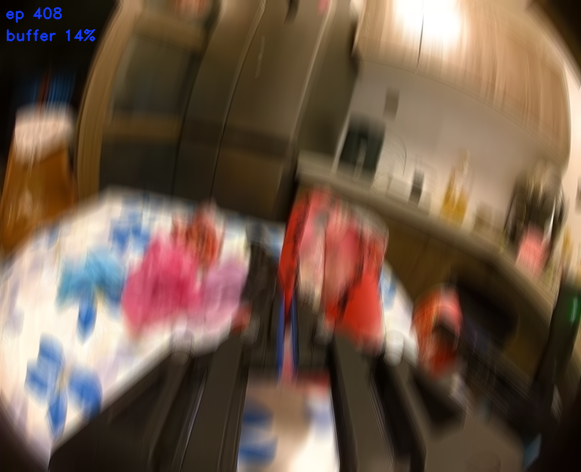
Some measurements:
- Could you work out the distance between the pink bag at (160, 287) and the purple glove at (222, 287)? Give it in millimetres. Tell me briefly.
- Looks like 74 mm.
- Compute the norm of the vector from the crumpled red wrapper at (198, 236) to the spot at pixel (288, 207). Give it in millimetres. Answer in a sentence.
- I'd say 748 mm.
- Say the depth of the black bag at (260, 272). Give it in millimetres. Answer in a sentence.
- It's about 262 mm away.
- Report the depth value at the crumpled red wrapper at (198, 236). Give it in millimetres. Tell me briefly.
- Approximately 311 mm.
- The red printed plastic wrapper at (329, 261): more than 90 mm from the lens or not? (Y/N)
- Y
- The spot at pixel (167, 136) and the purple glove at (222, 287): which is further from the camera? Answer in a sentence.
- It would be the spot at pixel (167, 136).
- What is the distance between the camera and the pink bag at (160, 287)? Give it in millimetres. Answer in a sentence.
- I'd say 198 mm.
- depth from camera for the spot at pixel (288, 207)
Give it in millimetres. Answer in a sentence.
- I'd say 1037 mm.
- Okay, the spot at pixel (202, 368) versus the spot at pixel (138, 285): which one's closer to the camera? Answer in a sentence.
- The spot at pixel (202, 368) is the nearer one.
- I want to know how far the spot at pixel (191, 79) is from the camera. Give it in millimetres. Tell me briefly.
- Estimated at 1032 mm.
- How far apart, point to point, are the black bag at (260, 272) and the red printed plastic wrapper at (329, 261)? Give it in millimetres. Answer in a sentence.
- I'd say 148 mm.
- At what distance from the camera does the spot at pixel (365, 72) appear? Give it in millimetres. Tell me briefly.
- Estimated at 1166 mm.
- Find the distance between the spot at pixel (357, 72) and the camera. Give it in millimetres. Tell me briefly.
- Estimated at 1149 mm.
